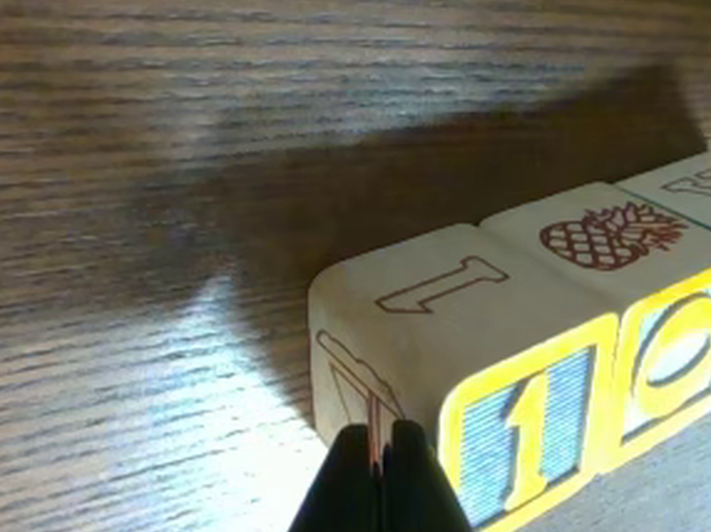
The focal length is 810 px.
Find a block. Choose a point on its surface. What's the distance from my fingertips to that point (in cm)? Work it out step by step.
Where the fingertips would meet: pixel (379, 467), depth ~ 9.5 cm
Block: pixel (461, 339), depth ~ 10.0 cm
Forward = object depth - fingertip depth = 10.0 - 9.5 = 0.5 cm
Right of the fingertips ~ 1.0 cm
Down from the fingertips ~ -1.4 cm
Total distance = sqrt(forward**2 + right**2 + down**2) = sqrt(0.5**2 + 1.0**2 + (-1.4)**2) = 1.8 cm
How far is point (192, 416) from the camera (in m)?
0.109
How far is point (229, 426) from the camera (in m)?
0.113
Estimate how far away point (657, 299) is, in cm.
11.0
